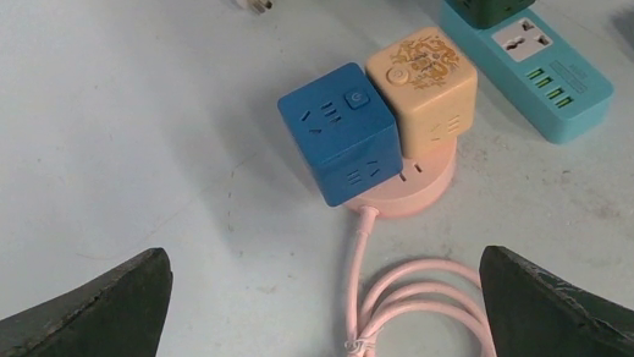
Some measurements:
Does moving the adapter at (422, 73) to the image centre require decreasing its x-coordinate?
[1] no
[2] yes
2

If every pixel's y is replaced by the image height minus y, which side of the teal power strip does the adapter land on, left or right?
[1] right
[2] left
2

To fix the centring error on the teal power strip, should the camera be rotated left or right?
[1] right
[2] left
1

